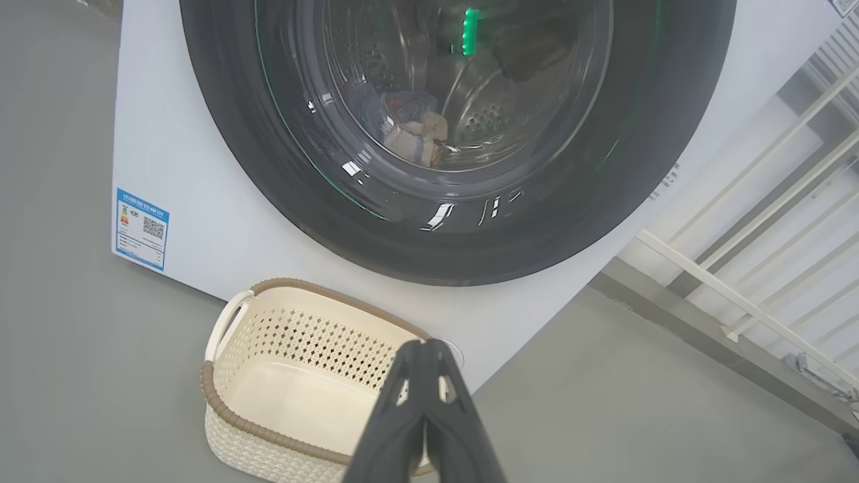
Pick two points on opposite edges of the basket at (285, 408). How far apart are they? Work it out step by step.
Real size ≈ 23.2 cm
Endpoints: (255, 475), (339, 294)
Size in the image = √((339 − 255)² + (475 − 294)²) = 200 px
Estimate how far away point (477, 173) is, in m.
0.452
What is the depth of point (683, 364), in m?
1.347
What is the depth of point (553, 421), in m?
0.783
